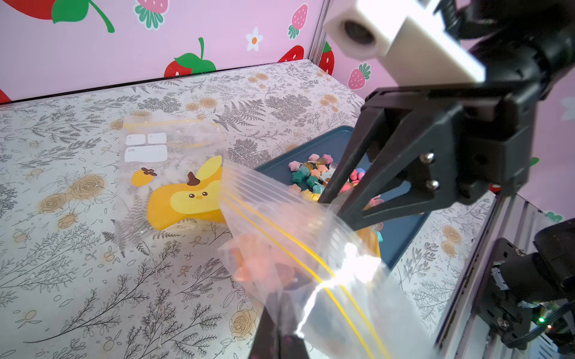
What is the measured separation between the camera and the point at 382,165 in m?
0.12

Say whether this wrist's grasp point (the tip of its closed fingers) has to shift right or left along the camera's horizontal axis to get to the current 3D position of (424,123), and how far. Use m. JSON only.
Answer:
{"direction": "right", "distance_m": 0.077}

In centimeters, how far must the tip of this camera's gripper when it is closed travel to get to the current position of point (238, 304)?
19.3

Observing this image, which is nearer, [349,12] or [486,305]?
[349,12]

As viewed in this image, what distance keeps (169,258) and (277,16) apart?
0.69 m

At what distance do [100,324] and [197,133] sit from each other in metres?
0.32

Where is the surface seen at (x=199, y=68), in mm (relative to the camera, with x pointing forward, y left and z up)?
(584, 235, 318)

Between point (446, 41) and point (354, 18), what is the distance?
0.168ft

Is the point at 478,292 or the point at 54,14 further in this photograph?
the point at 54,14

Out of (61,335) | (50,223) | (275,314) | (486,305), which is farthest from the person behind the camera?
(486,305)

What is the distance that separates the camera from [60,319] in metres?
0.22

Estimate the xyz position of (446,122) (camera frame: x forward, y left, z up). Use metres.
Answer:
(0.104, -0.086, 0.031)

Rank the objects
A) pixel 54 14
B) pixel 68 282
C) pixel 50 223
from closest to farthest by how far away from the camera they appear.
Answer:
pixel 68 282 < pixel 50 223 < pixel 54 14

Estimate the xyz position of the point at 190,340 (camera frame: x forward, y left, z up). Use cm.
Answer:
(22.8, 10.1, -16.5)

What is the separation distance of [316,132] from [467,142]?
0.40 metres

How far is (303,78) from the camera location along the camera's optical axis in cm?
65.8

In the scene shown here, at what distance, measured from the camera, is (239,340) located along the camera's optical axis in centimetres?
23.6

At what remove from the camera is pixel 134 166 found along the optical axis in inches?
13.60

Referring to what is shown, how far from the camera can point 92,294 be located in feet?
0.77

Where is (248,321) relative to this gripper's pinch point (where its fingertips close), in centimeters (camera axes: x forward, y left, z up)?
(15.3, 4.0, -10.6)

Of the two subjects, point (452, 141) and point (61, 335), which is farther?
point (61, 335)

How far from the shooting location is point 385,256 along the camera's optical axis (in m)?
0.34

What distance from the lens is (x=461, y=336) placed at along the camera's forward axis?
0.947ft

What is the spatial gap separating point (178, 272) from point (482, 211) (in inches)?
24.33

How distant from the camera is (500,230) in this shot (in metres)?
0.42

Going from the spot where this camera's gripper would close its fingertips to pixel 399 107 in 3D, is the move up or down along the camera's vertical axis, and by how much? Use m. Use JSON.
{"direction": "up", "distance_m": 0.096}

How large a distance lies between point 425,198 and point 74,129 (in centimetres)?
53.8
